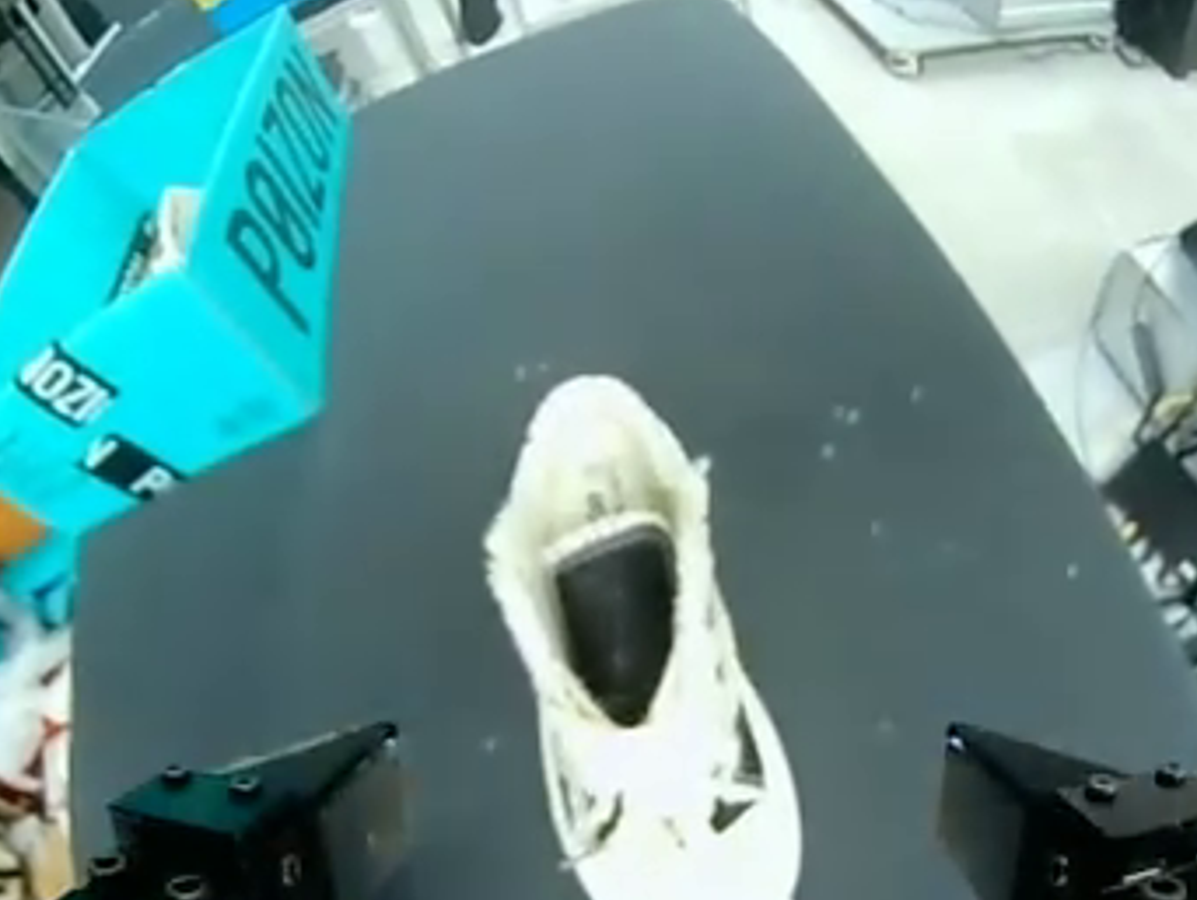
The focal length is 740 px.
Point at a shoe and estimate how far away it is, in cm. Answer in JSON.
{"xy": [673, 810], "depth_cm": 24.2}
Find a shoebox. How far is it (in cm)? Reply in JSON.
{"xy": [75, 418], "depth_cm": 36.6}
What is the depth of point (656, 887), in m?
0.247
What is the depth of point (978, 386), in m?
0.374
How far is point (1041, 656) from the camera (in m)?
0.305
